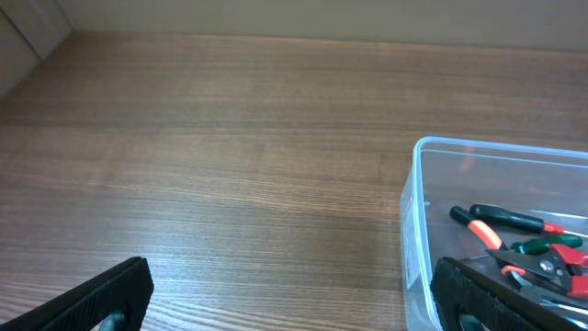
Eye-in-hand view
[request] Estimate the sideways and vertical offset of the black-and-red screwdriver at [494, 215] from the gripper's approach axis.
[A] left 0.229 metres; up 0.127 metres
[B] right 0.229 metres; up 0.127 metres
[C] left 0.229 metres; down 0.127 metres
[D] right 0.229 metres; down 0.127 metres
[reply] D
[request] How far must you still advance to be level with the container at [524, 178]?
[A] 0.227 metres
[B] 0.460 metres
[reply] A
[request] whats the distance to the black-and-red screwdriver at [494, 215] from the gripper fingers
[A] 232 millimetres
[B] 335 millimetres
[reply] B
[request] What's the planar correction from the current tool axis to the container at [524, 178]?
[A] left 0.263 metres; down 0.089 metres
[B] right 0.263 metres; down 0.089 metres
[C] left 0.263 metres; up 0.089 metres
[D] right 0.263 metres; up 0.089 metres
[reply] B
